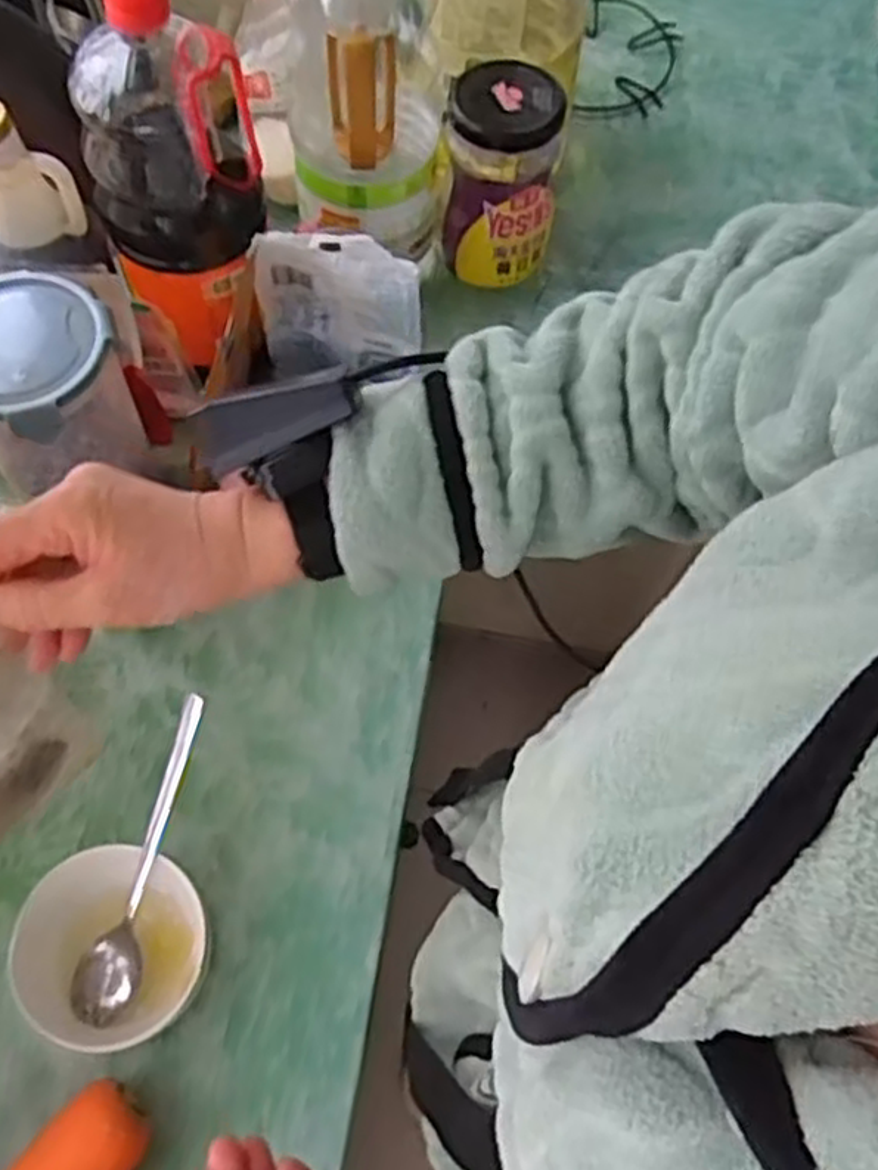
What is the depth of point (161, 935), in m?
0.538
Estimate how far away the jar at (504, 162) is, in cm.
74.8
